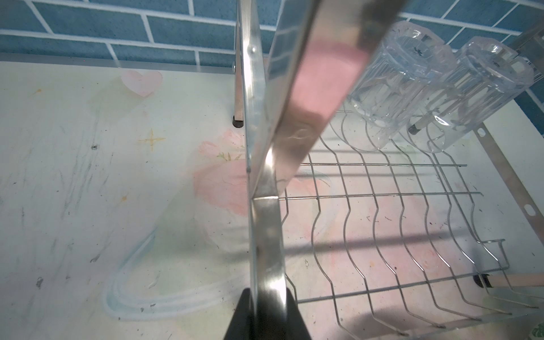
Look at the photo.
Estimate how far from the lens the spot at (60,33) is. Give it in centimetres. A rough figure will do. 26 cm.
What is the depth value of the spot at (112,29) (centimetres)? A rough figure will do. 27 cm.
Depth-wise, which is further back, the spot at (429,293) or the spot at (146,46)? The spot at (146,46).
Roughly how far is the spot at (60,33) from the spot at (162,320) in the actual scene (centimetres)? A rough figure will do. 37 cm.
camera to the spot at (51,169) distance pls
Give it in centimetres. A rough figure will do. 21 cm.
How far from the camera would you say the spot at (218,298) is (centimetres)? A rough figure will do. 19 cm.
